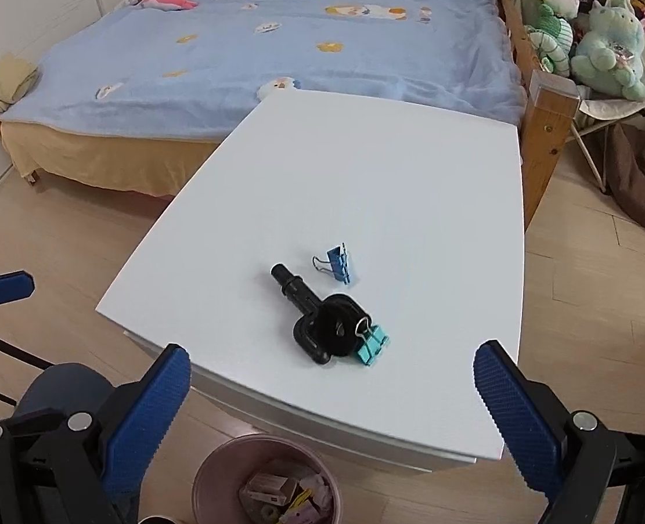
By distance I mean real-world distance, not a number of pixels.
How far is the point at (71, 408) to the point at (296, 152)? -> Roughly 35.7 cm
I need the depth offset of the point at (557, 173) relative to the point at (546, 157), please. -> Roughly 59.1 cm
If I'm looking through this camera, how far away is the point at (71, 408)? -> Roughly 26.0 cm
How far is the point at (546, 157) located from the point at (355, 319)? -> Roughly 38.8 cm
Which of the point at (355, 319) or the point at (28, 311) is the shorter distance from the camera? -> The point at (355, 319)
Could you estimate how far the point at (296, 152) is from the camera? -> Roughly 37.6 cm
Range to the point at (155, 484)? -> Roughly 58.3 cm
